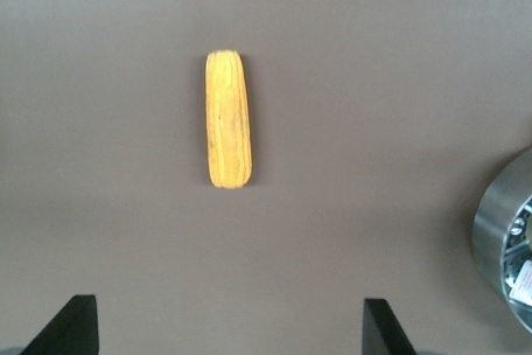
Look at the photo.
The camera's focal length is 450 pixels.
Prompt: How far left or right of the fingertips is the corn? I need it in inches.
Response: left: 1.1

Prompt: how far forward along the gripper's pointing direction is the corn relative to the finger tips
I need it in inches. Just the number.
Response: 13.3

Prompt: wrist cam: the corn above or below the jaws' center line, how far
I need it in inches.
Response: up: 1.8

